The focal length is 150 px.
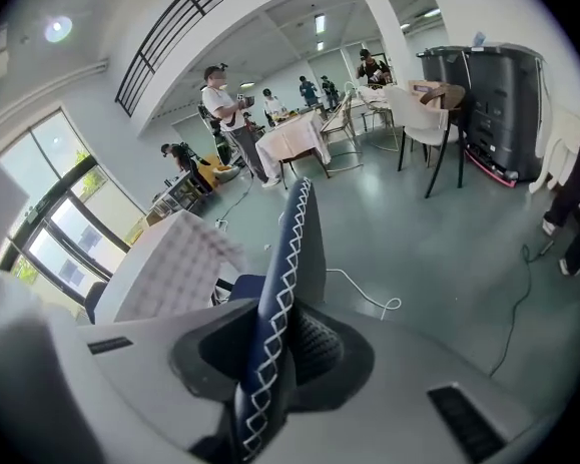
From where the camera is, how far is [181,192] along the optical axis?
2.670 meters

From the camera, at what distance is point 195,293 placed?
1.963ft

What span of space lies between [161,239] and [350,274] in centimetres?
98.5

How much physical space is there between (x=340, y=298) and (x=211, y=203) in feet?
9.621

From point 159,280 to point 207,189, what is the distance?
3208mm

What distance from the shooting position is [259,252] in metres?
1.330

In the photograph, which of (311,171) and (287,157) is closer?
(287,157)

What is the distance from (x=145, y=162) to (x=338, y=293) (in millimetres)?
5027

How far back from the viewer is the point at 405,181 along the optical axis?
1128 millimetres

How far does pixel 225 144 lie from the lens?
1694mm

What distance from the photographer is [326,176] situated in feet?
5.520

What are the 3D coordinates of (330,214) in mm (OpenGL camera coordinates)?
(342, 144, -1267)

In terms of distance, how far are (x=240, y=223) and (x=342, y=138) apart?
7.084ft

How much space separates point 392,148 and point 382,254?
1483mm

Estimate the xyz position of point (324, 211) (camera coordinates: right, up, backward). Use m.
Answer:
(0.303, 0.177, -1.322)

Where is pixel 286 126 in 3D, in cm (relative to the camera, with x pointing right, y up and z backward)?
(-1.8, 109.2, -137.3)

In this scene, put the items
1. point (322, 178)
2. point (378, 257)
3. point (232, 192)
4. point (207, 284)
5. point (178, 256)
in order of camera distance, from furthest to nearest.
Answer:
point (232, 192) > point (322, 178) > point (378, 257) > point (207, 284) > point (178, 256)

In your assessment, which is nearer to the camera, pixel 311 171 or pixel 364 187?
pixel 364 187

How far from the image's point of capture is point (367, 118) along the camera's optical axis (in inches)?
88.41

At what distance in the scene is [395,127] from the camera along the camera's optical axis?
1.848 meters

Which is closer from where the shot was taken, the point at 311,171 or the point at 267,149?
the point at 267,149

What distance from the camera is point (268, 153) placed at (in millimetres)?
1474

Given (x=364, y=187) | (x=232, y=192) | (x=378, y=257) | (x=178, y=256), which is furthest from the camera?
(x=232, y=192)
